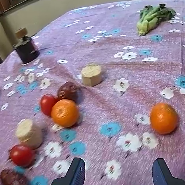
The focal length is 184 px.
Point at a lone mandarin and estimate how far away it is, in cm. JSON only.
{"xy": [164, 118], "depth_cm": 18.1}
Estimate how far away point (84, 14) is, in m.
0.609
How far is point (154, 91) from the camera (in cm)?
23.7
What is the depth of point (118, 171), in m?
0.180
